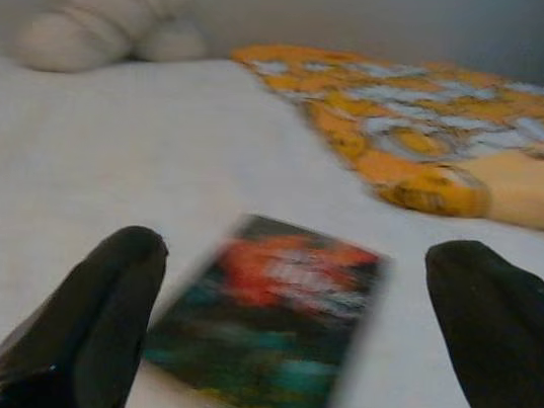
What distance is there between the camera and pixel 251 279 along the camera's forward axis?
334 mm

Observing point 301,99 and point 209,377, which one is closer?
point 209,377

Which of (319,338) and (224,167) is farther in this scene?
(224,167)

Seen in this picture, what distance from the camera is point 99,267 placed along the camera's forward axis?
0.249ft

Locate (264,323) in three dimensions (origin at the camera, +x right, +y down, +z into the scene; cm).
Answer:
(-0.5, 8.8, 29.3)

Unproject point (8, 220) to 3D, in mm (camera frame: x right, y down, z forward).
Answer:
(-260, 16, 390)

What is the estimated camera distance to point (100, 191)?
1.491 ft

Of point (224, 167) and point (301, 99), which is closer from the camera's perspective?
point (224, 167)

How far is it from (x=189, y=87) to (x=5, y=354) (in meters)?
0.870

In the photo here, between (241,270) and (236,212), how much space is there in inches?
4.12

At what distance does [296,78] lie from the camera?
3.232 feet

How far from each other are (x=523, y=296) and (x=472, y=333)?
1.4 centimetres

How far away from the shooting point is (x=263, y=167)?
546 millimetres

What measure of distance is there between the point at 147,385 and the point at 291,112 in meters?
0.609

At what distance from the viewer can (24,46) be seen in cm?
90.6

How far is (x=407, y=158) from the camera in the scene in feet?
1.910

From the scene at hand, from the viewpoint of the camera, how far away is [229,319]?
0.967 ft

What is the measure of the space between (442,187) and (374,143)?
170 mm

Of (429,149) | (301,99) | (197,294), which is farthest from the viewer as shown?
(301,99)

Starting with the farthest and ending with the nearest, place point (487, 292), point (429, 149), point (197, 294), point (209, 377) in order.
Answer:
point (429, 149), point (197, 294), point (209, 377), point (487, 292)

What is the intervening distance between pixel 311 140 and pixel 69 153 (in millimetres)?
356

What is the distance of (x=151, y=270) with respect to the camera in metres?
0.092

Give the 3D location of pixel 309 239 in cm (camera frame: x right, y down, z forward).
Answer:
(3.6, 3.5, 39.1)
